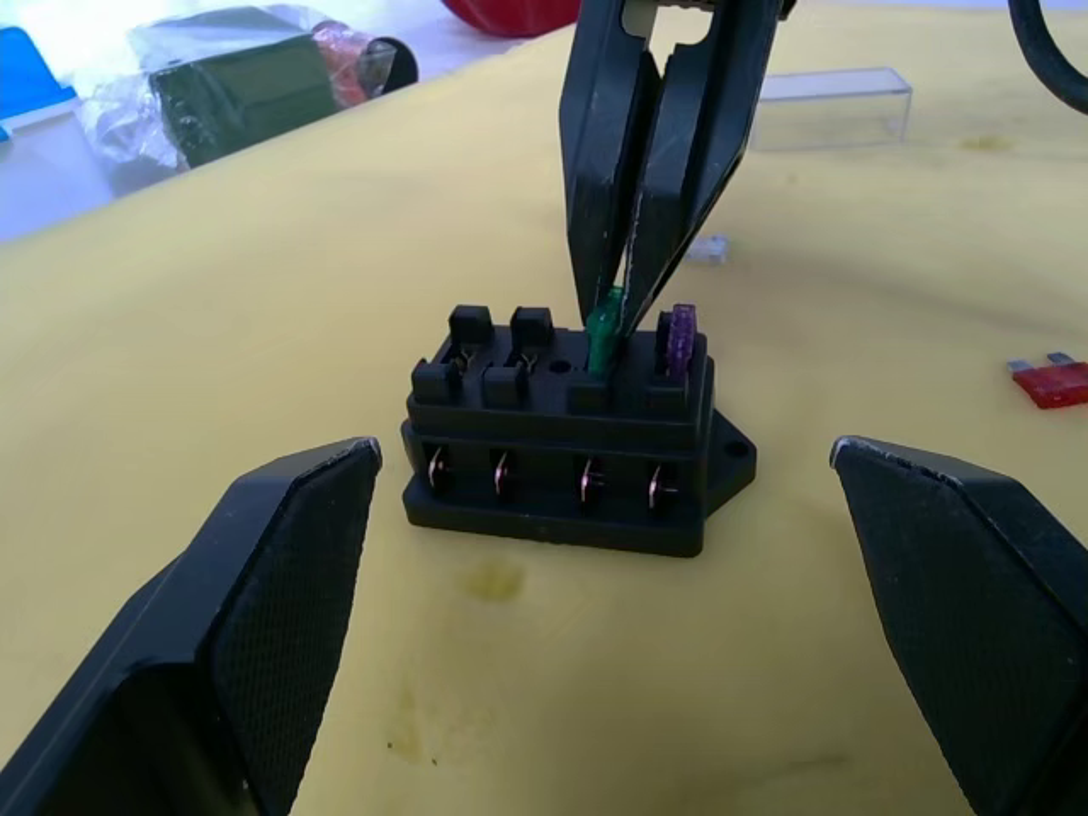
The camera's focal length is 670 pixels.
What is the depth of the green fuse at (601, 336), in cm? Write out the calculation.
Real size ≈ 1.6 cm
Opposite edges: (597, 376), (606, 296)
Size in pixels = √((606 - 597)² + (376 - 296)²) = 81 px
Distance from the camera = focal length · real size / size in pixels = 670 · 1.6 / 81 = 13.2 cm
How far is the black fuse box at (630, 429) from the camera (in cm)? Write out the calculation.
Real size ≈ 7.5 cm
Opposite edges: (408, 405), (752, 443)
Size in pixels = √((752 - 408)² + (443 - 405)²) = 346 px
Distance from the camera = focal length · real size / size in pixels = 670 · 7.5 / 346 = 14.5 cm
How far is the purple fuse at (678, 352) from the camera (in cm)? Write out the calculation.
Real size ≈ 1.5 cm
Opposite edges: (675, 380), (686, 304)
Size in pixels = √((686 - 675)² + (380 - 304)²) = 77 px
Distance from the camera = focal length · real size / size in pixels = 670 · 1.5 / 77 = 13.1 cm
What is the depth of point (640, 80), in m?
0.122
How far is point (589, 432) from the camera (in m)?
0.132
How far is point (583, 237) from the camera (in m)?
0.128
